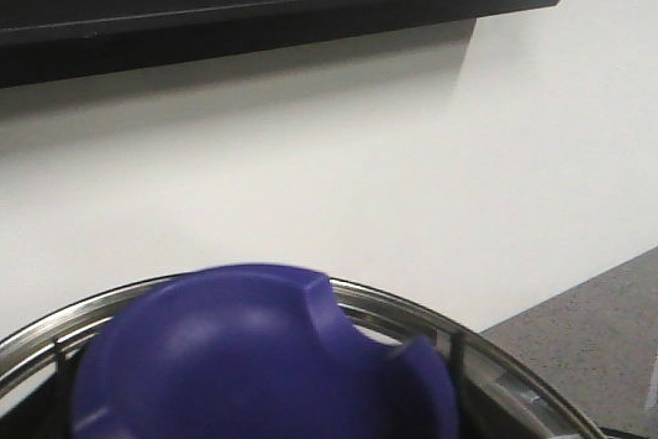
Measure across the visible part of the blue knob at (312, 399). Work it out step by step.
Real size ≈ 5.9 cm
Opposite edges: (73, 399), (454, 399)
Size in pixels = 454 - 73 = 381 px
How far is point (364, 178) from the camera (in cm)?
44.1
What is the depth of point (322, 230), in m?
0.436
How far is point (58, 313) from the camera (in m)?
0.172
